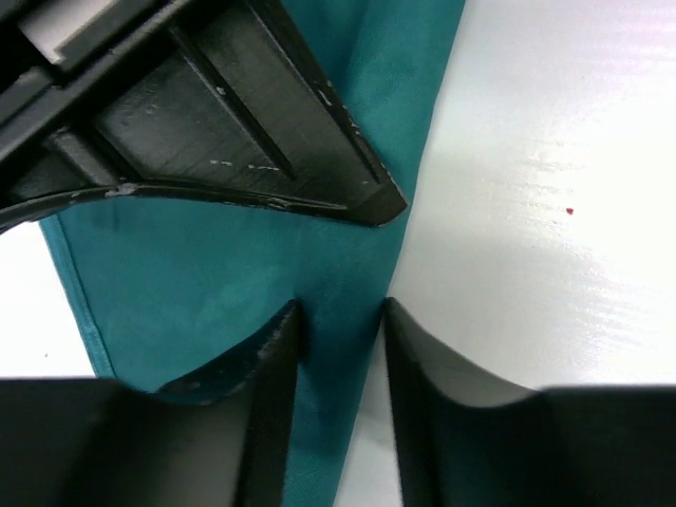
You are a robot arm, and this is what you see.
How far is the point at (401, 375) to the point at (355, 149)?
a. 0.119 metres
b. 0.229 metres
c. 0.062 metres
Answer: c
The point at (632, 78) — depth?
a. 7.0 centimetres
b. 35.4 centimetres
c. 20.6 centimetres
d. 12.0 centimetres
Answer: d
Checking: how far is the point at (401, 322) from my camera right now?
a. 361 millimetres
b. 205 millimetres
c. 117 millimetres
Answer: c
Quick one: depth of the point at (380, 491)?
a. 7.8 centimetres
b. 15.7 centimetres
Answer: b
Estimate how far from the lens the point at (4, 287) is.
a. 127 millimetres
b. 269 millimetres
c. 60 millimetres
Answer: b
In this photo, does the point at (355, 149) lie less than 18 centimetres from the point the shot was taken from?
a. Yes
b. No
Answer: a
